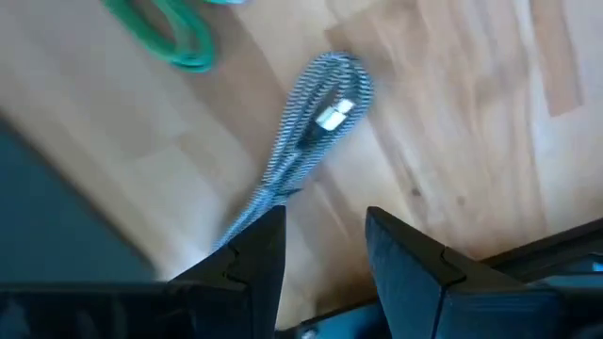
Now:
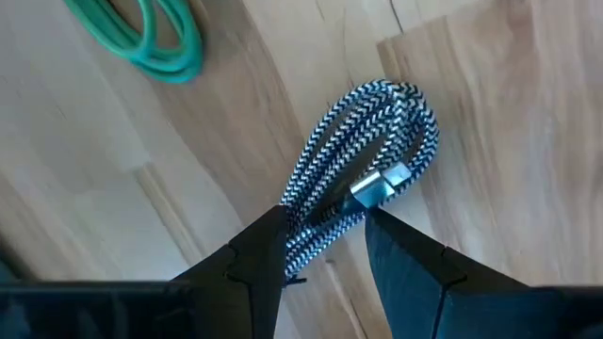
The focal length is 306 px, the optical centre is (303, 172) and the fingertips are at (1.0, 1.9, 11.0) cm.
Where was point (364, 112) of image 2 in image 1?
[322, 74]
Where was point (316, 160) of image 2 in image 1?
[295, 110]
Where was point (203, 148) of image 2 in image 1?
[221, 113]
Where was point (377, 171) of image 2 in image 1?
[332, 107]
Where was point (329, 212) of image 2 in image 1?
[305, 139]
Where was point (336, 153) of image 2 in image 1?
[308, 103]
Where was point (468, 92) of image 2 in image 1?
[386, 53]
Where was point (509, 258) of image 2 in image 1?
[433, 160]
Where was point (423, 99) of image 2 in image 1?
[359, 60]
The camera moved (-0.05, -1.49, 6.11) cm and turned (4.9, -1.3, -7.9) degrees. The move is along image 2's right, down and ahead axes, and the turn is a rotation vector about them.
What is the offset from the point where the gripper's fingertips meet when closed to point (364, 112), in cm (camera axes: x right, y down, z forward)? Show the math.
Match in image 1: (322, 74)
Lens distortion: small
Without the rotation = (322, 74) rotated by (-4.9, 1.3, 7.9) degrees = (340, 106)
Shift in x = 340 - 364 = -24 px
Pixels from centre = 340 - 303 = 37 px
Depth = (focal length * move right - pixels from centre * move ahead) / shift = (306 * (-0.05) - 37 * 6.11) / (-24) = (-15.3 - 226.07) / (-24) = -241.37 / (-24) = 10.1 cm
Right of the camera = (x - centre x) * depth / focal length = (364 - 303) * 10.1 / 306 = 2.0 cm
Down from the camera = (y - centre y) * depth / focal length = (112 - 172) * 10.1 / 306 = -2.0 cm
From the fingertips = (right, down, depth) - fingertips = (2.0, -2.0, 10.1) - (1.0, 1.9, 11.0) = (1.0, -3.9, -0.9) cm
Would closing now pinch that exact spot? no
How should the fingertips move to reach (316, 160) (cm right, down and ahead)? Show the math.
Match in image 1: (295, 110)
Lens distortion: small
Without the rotation = (295, 110) rotated by (-4.9, 1.3, 7.9) degrees = (309, 137)
Shift in y = 137 - 160 = -23 px
Pixels from centre = 137 - 172 = -35 px
Depth = (focal length * move down - pixels from centre * move ahead) / shift = (306 * (-1.49) - (-35) * 6.11) / (-23) = (-455.94 - (-213.85)) / (-23) = -242.09 / (-23) = 10.5 cm
Right of the camera = (x - centre x) * depth / focal length = (316 - 303) * 10.5 / 306 = 0.4 cm
Down from the camera = (y - centre y) * depth / focal length = (160 - 172) * 10.5 / 306 = -0.4 cm
From the fingertips = (right, down, depth) - fingertips = (0.4, -0.4, 10.5) - (1.0, 1.9, 11.0) = (-0.6, -2.3, -0.5) cm
Would closing now pinch that exact spot? no
